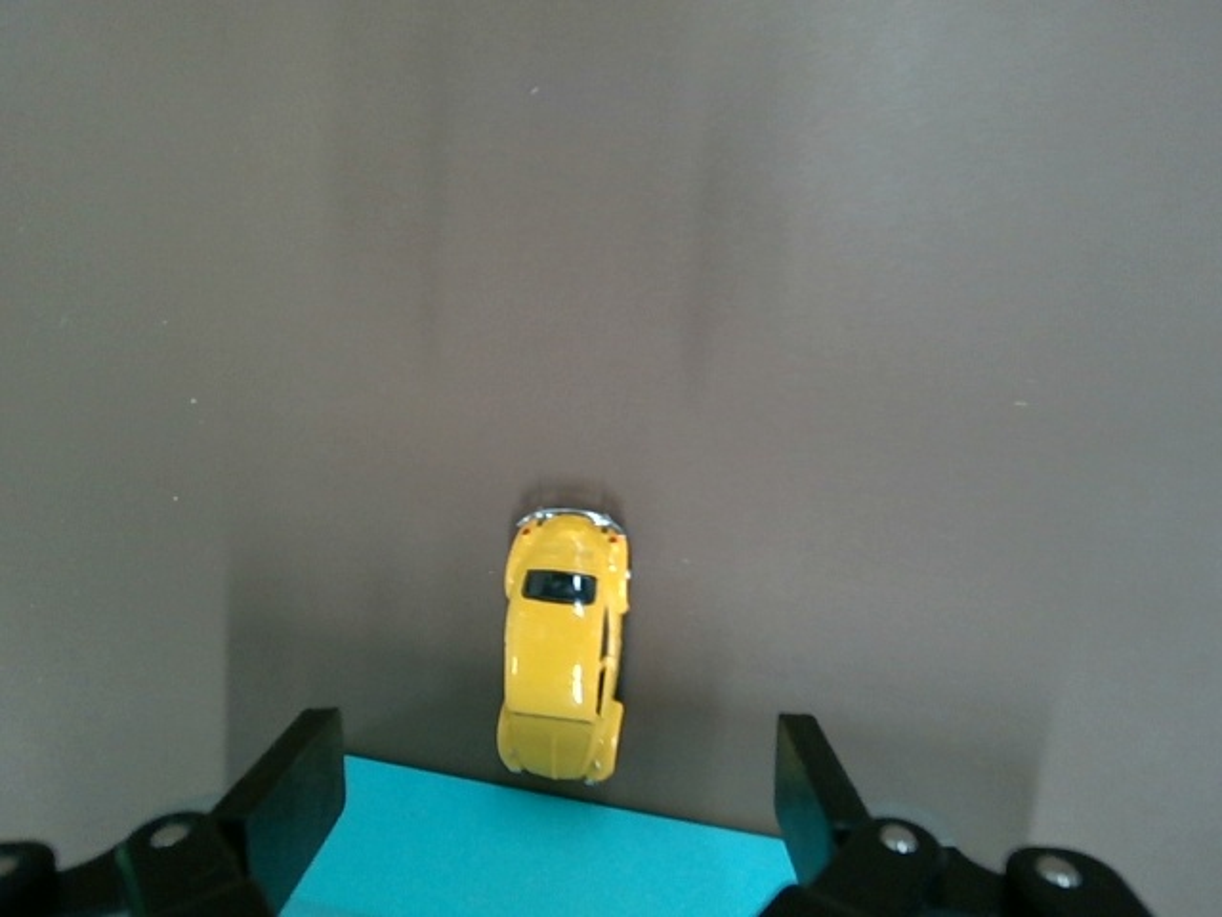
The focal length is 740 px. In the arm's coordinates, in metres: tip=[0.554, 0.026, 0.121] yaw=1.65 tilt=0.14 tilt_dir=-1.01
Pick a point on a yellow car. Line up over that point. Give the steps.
Yellow car: at (566, 572)
Going straight down, the gripper lands at: (619, 569)
Offset right in the picture ≈ -0.018 m
Offset up in the picture ≈ 0.002 m
Picture right, in the arm's axes = (cos(yaw), sin(yaw)) = (cos(1.65), sin(1.65)) = (-0.079, 0.997)
Picture up, in the arm's axes = (-sin(yaw), cos(yaw)) = (-0.997, -0.079)
Move = offset right * picture right + offset up * picture up = -0.018 * (-0.079, 0.997) + 0.002 * (-0.997, -0.079) = (-0.001, -0.018) m
Target = tip + move = (0.554, 0.026) + (-0.001, -0.018) = (0.553, 0.008) m
Length of the move = sqrt((-0.001)^2 + (-0.018)^2) = 0.018 m
Lined up already (within 0.02 m)? 0.018 < 0.02, so yes
